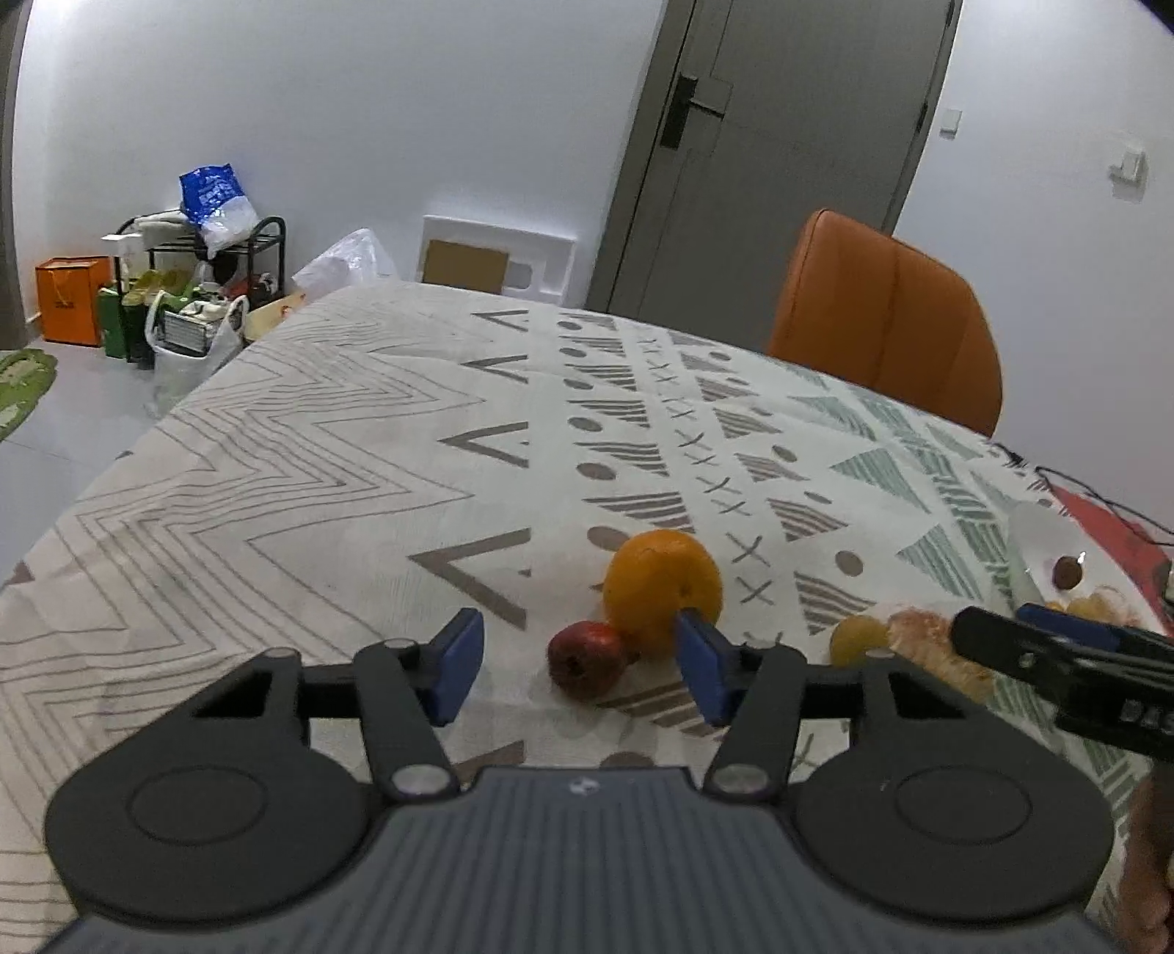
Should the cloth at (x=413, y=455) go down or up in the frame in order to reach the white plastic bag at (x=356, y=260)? up
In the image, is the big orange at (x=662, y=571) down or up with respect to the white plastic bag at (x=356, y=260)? down
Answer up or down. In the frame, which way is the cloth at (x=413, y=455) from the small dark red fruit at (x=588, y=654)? up
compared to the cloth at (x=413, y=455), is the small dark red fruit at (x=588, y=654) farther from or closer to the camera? closer
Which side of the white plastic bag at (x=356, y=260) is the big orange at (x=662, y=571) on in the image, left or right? right
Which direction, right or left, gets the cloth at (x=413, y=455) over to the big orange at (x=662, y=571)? right
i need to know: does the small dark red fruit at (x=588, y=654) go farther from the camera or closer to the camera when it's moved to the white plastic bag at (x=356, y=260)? farther
